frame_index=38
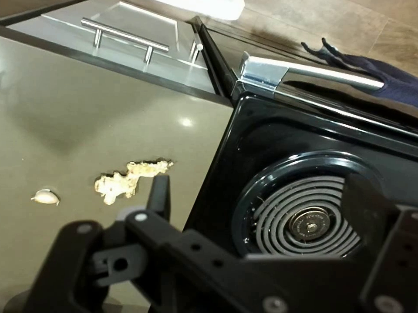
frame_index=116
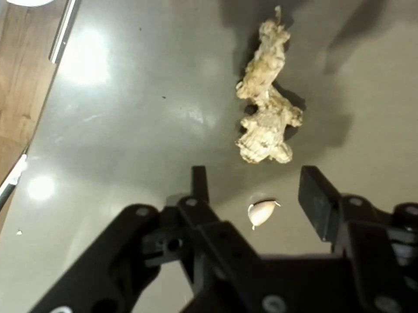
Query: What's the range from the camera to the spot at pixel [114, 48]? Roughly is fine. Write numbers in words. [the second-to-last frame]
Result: four hundred seventy-eight millimetres
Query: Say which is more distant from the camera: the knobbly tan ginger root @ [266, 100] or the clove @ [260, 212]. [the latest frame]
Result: the clove
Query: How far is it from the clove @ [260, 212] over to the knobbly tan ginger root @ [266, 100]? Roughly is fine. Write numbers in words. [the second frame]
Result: one hundred twenty-four millimetres
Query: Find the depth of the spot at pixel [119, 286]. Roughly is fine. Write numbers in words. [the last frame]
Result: eighty-eight millimetres
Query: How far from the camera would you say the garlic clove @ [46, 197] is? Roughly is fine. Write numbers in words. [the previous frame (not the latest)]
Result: four hundred thirty-six millimetres
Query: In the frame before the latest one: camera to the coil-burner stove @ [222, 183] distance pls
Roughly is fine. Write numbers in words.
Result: four hundred sixty millimetres
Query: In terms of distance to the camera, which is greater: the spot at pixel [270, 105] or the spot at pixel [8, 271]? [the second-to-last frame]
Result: the spot at pixel [8, 271]
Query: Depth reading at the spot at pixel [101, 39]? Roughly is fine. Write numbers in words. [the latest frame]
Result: one hundred ninety-one millimetres
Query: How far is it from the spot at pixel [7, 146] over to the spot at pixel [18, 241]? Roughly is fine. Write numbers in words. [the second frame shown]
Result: one thousand two hundred twenty-one millimetres
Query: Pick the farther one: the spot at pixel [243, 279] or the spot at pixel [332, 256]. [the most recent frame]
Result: the spot at pixel [332, 256]
